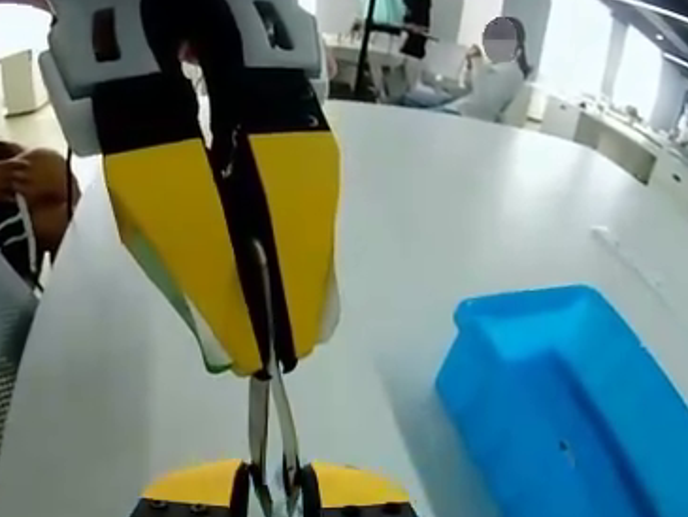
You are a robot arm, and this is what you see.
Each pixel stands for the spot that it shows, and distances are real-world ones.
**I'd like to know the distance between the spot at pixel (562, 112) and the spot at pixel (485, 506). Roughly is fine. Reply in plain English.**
Straight-line distance, the spot at pixel (562, 112) to the spot at pixel (485, 506): 334 cm.

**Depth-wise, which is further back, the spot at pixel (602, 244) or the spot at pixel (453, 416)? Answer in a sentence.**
As for the spot at pixel (602, 244) and the spot at pixel (453, 416), the farther away is the spot at pixel (602, 244).

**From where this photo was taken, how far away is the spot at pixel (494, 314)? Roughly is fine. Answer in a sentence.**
The range from the camera to the spot at pixel (494, 314) is 19 cm.

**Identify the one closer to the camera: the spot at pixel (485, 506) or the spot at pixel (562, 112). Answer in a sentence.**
Of the spot at pixel (485, 506) and the spot at pixel (562, 112), the lower depth value goes to the spot at pixel (485, 506).

